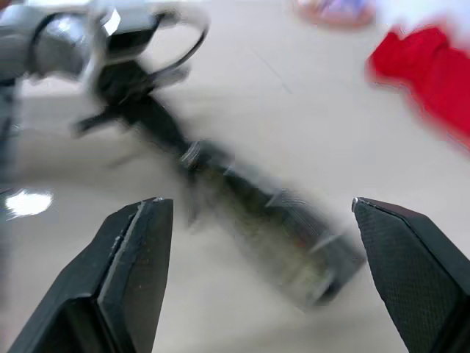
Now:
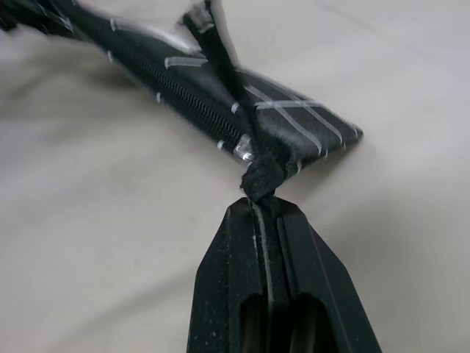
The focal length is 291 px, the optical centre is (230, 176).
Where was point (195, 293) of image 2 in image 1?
on the gripper
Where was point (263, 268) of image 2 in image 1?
on the gripper
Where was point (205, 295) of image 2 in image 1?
on the gripper
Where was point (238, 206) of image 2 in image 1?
on the gripper
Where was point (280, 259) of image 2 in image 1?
on the gripper
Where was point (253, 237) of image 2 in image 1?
on the gripper
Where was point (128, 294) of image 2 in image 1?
out of view
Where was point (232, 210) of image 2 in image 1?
on the gripper
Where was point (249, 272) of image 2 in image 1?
on the gripper
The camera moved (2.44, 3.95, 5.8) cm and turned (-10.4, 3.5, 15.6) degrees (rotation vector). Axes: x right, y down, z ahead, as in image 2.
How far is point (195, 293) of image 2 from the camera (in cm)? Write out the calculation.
In image 1: it moves with the camera, so can't triangulate
Depth ≈ 5.9 cm
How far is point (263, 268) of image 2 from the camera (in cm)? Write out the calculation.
In image 1: it moves with the camera, so can't triangulate
Depth ≈ 6.2 cm
